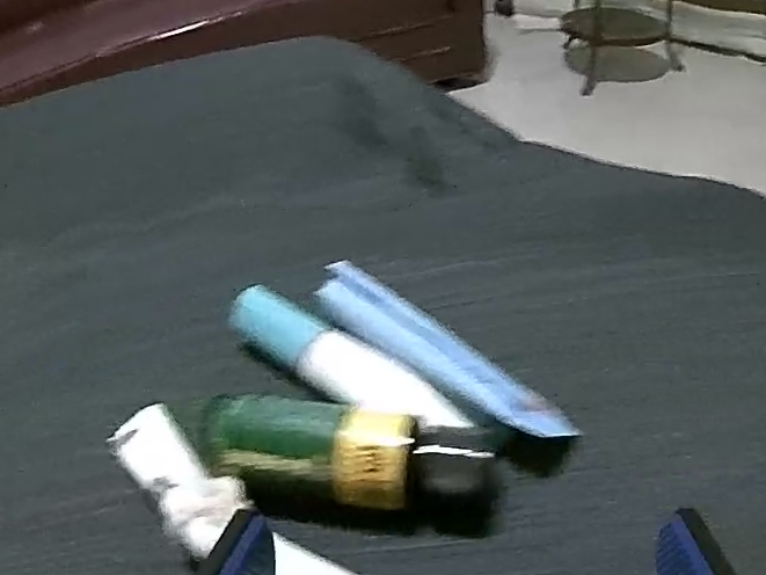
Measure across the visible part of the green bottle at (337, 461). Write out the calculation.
Real span: about 2.1 cm
Edges: (333, 499), (344, 406)
Span in the image = sqrt((344 - 333)^2 + (499 - 406)^2) = 94 px
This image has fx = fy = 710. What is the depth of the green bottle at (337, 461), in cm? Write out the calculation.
Depth = focal length * real span / span in the image = 710 * 2.1 / 94 = 15.9 cm
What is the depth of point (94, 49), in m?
1.236
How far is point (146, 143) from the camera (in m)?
0.351
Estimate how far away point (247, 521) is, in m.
0.107
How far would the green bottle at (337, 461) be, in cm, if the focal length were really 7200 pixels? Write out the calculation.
Depth = focal length * real span / span in the image = 7200 * 2.1 / 94 = 160.9 cm
